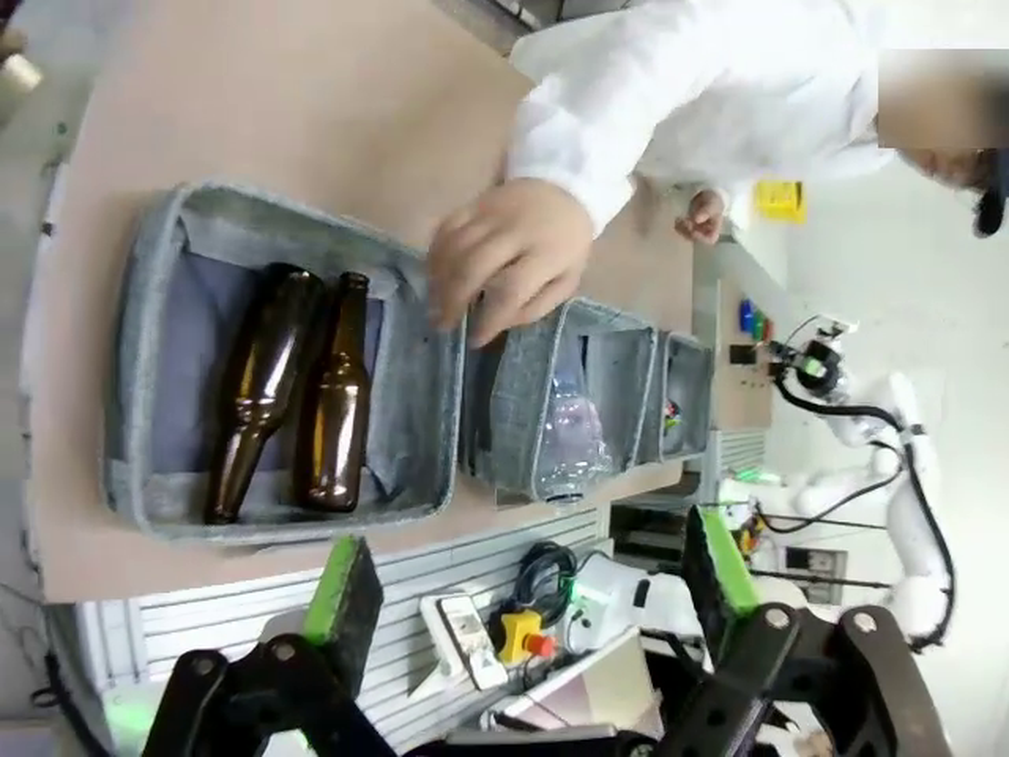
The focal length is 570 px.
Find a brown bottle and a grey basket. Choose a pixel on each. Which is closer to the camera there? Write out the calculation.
Brown bottle: pixel (338, 393), depth ≈ 43.8 cm
Grey basket: pixel (201, 248), depth ≈ 36.5 cm
Compare the depths: 36.5 < 43.8
Answer: grey basket
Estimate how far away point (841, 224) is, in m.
3.027
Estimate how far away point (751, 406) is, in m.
2.542
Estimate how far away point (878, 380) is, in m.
0.945
